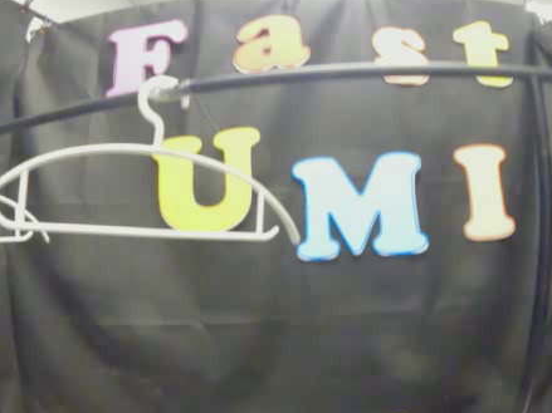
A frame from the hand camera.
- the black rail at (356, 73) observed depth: 42cm
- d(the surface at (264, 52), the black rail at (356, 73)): 86cm
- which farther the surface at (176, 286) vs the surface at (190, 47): the surface at (190, 47)
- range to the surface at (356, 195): 107cm
